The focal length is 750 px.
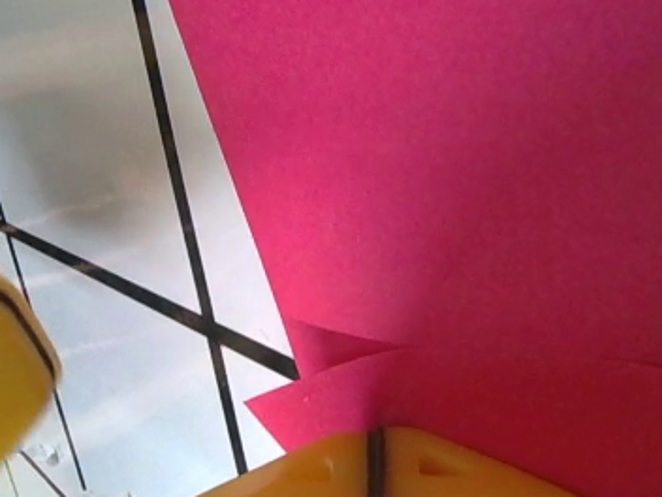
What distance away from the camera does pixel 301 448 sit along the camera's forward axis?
0.281 feet

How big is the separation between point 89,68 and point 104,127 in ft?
0.033

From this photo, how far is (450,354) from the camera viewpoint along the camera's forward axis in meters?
0.080

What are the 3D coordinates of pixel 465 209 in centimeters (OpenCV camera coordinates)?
(1.3, -0.4, 7.0)

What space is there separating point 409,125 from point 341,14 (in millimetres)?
13

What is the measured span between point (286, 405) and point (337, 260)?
1.13 inches

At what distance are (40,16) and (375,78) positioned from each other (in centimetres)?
8.6

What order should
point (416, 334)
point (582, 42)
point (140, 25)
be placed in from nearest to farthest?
point (582, 42), point (416, 334), point (140, 25)

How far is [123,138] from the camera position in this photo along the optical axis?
0.409ft

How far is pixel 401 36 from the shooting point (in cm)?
6.8

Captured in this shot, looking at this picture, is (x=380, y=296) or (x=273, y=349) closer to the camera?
(x=380, y=296)

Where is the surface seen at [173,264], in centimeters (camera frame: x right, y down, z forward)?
(-2.6, 0.3, 12.6)

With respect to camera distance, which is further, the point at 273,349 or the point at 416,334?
the point at 273,349

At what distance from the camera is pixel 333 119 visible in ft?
0.265

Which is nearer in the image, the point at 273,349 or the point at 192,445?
the point at 273,349

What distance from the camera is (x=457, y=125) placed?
6.7 cm

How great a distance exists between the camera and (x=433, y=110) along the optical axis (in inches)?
2.71

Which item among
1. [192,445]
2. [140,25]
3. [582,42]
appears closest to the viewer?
[582,42]

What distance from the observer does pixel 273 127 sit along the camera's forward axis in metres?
0.090

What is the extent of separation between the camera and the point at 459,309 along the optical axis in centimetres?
7.6

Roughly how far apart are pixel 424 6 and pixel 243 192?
44 mm

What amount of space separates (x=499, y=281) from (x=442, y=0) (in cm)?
2.6

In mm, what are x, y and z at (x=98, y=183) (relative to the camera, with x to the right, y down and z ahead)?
(-43, -12, 139)
